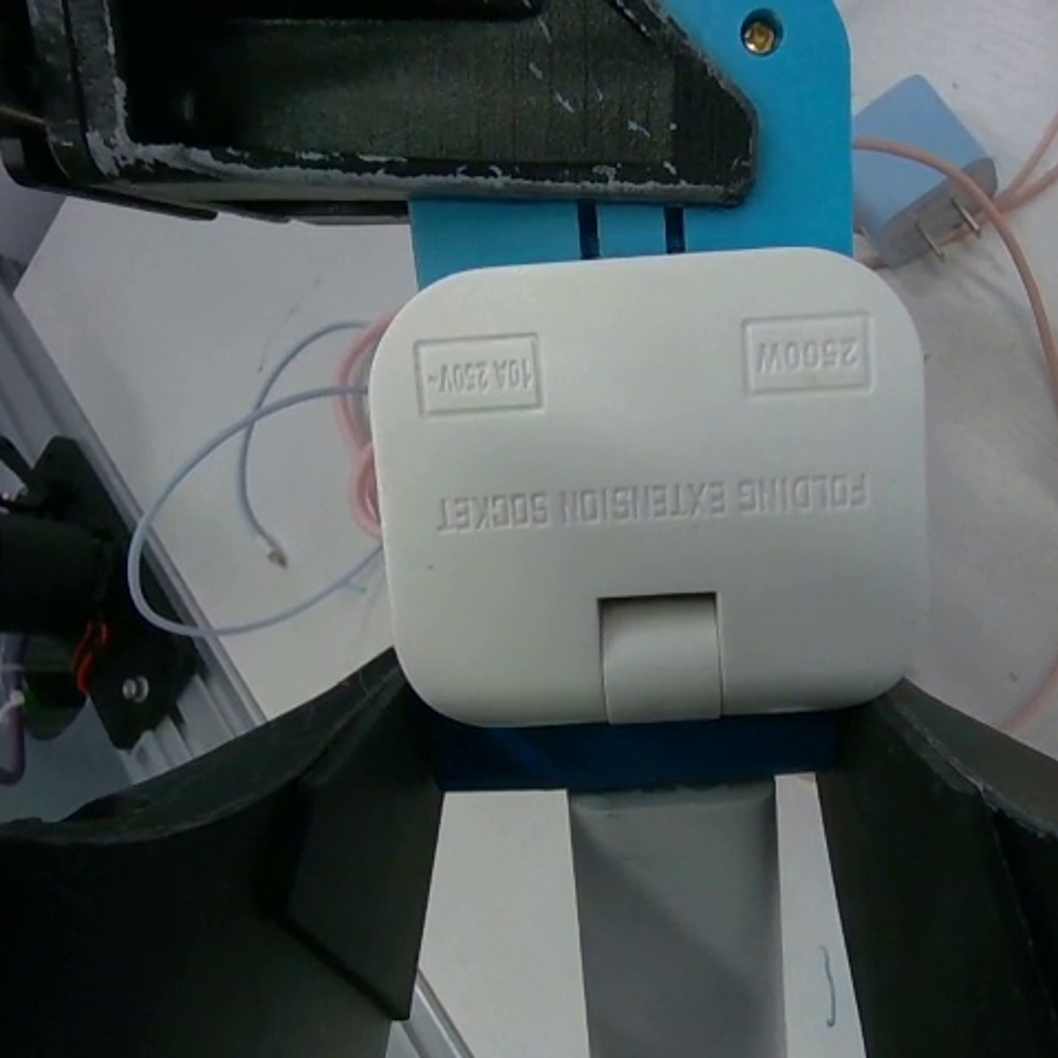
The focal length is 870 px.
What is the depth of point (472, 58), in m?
0.11
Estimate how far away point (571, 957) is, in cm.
32.0
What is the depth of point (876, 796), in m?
0.10
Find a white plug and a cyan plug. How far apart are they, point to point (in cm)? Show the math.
White plug: pixel (651, 461), depth ≈ 10.3 cm
Cyan plug: pixel (911, 208), depth ≈ 27.0 cm
Gap across the image ≈ 12.6 cm
Depth gap = 27.0 - 10.3 = 16.7 cm
Total distance = √(gap across the image² + depth gap²) = √(12.6² + 16.7²) = 20.9 cm
